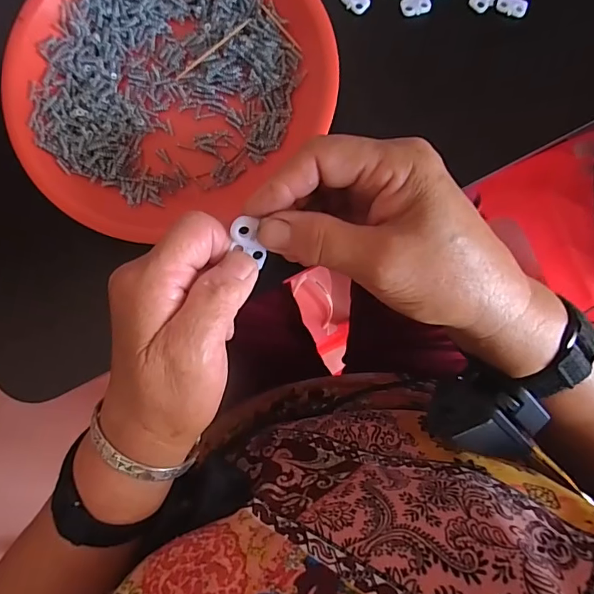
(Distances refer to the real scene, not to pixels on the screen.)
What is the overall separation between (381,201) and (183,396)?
118 mm

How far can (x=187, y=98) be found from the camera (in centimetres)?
28.3

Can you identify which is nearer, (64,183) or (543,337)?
(543,337)

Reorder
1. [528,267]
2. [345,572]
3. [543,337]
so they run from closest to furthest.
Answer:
[345,572] → [543,337] → [528,267]

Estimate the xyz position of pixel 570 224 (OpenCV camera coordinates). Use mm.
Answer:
(348, -93, 573)

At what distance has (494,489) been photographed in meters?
0.212

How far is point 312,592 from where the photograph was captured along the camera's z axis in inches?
7.32

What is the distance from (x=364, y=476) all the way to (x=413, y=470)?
0.086ft

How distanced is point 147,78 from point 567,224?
53.1 centimetres

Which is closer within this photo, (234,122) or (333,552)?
(333,552)

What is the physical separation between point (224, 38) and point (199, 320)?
0.194m

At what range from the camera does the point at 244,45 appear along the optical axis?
276mm

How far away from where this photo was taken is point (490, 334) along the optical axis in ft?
0.684

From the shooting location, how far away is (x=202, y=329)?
18.6 cm

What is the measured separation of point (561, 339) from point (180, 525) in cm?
21.1

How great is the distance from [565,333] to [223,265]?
6.56 inches

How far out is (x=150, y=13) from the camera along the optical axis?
283 millimetres

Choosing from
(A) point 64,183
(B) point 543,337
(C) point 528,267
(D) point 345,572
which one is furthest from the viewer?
(C) point 528,267

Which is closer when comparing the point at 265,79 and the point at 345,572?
the point at 345,572

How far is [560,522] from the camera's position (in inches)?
7.88

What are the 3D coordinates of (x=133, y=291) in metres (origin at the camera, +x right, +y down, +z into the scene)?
(-0.070, -0.002, 0.190)

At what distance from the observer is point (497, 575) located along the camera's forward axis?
0.179 meters

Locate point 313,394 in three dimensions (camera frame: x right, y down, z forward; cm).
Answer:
(1.3, 7.9, 36.6)
